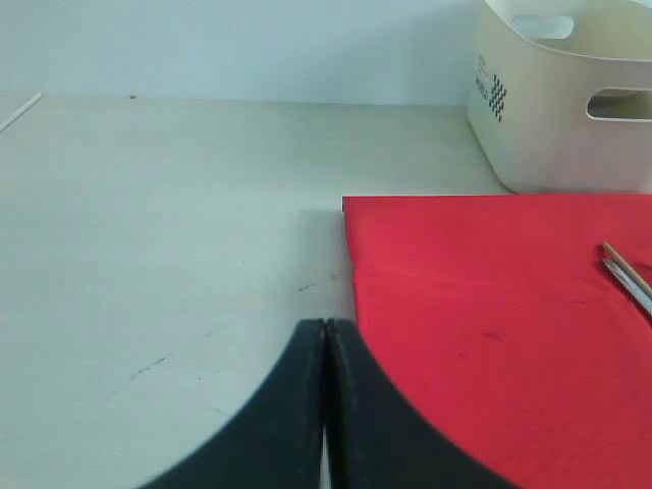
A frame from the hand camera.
**Operator question: is the red cloth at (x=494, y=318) on the right of the gripper? Write 1 for yes and 0 for no.**
1

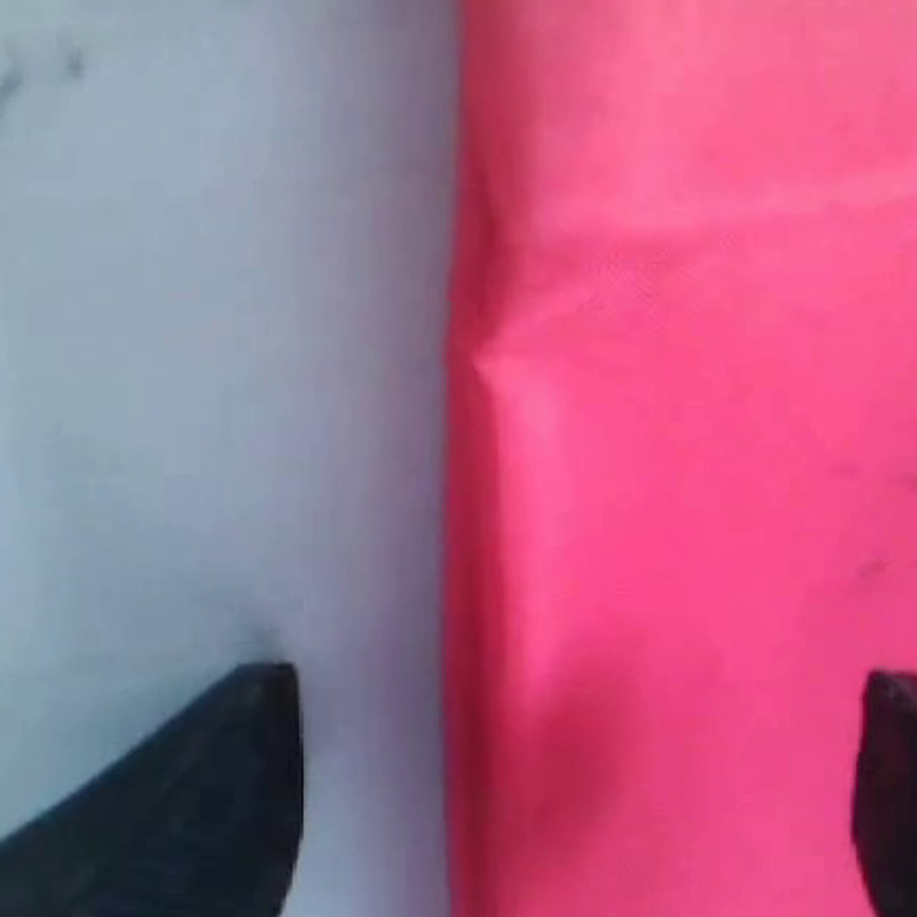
**Operator question: is the red cloth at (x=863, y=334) on the right of the gripper? Write 1 for yes and 0 for no.**
1

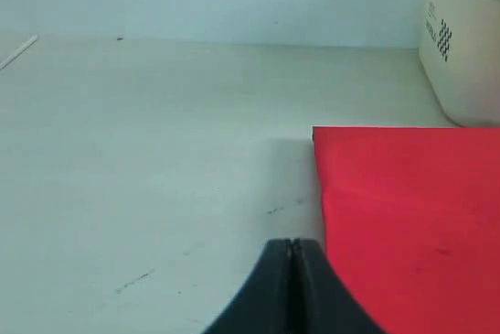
**Operator question: is the red cloth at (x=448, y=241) on the right of the gripper? Write 1 for yes and 0 for no.**
1

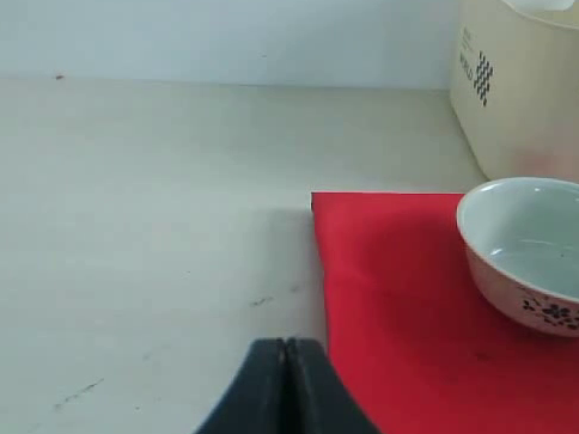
**Operator question: is the red cloth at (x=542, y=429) on the right of the gripper? Write 1 for yes and 0 for no.**
1

